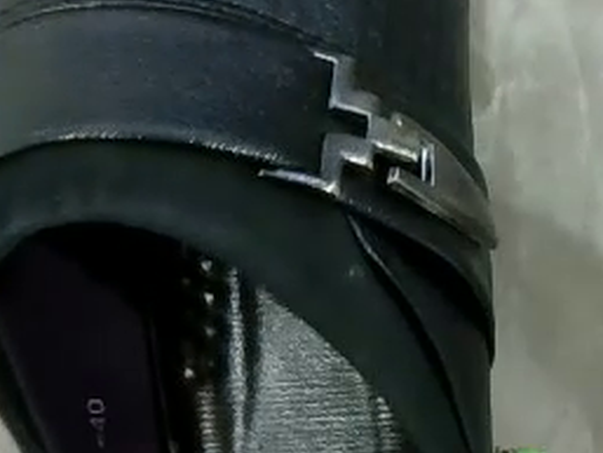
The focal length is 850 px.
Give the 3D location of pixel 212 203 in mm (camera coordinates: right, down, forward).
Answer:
(-10, -3, 93)

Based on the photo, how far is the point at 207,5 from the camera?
0.103 meters

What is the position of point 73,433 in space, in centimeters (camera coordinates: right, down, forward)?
(-3.3, 2.9, 11.8)

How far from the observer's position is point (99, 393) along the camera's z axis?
122 mm

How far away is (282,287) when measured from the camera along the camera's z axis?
94mm

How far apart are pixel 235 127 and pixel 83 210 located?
19mm

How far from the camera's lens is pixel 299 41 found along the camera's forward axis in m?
0.106

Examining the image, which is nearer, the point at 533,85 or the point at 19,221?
the point at 19,221

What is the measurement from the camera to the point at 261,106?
99 millimetres

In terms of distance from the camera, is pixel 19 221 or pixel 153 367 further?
pixel 153 367

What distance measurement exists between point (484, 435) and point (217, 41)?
0.063m

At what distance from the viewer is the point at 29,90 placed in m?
0.096

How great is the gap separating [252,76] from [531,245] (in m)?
0.134

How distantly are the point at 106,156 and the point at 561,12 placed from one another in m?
0.140

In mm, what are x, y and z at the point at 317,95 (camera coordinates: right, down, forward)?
(2, -16, 104)

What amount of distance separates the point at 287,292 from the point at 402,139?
28mm

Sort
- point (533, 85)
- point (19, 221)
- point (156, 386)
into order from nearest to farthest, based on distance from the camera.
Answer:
point (19, 221), point (156, 386), point (533, 85)

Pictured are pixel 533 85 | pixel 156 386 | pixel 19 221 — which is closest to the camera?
pixel 19 221

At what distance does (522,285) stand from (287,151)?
137 mm

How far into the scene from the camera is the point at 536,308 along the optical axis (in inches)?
8.62

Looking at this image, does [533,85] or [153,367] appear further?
[533,85]

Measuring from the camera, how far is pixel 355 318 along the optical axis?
0.098m

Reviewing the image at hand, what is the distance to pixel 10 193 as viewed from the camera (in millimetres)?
92
